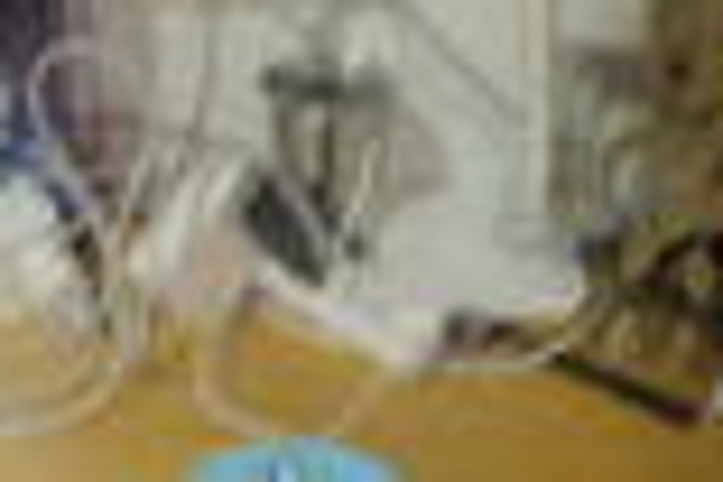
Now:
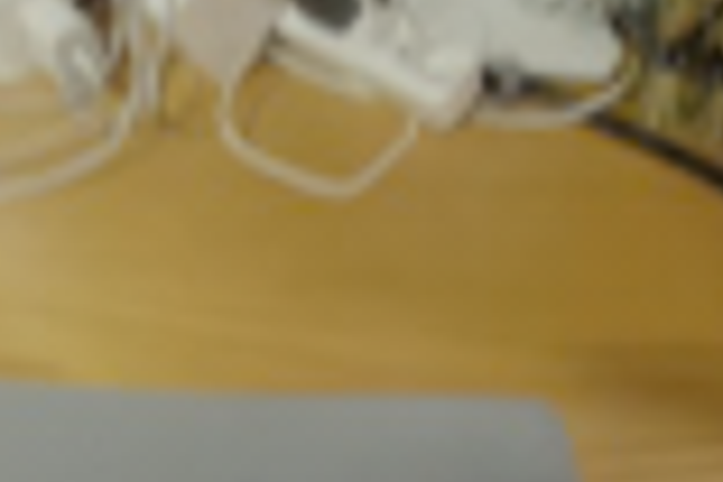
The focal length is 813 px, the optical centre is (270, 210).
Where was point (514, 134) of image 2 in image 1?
[477, 381]
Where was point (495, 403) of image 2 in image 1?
out of view
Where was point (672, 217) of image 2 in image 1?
[624, 457]
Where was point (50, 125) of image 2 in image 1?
[46, 369]
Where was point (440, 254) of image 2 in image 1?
out of view
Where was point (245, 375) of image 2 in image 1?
out of view
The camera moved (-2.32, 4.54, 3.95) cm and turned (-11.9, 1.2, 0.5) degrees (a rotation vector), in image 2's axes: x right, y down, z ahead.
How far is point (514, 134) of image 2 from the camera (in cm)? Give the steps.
In image 1: (477, 381)
Lens distortion: too large to triangulate
Depth ≈ 44.1 cm
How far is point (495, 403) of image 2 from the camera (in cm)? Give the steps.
In image 1: out of view, so can't triangulate
Depth ≈ 31.2 cm
